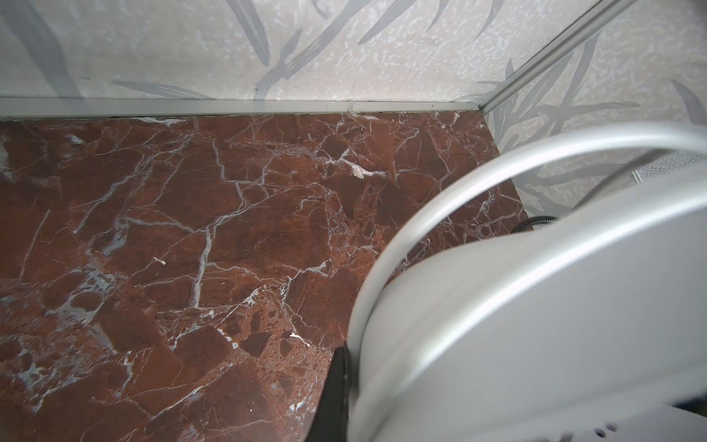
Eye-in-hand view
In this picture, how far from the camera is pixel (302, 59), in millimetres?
350 mm
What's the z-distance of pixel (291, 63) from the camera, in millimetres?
349 mm
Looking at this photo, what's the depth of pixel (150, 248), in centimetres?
26 cm
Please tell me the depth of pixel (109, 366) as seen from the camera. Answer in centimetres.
22 cm
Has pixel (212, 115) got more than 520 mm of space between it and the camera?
no
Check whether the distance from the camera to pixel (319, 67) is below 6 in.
no
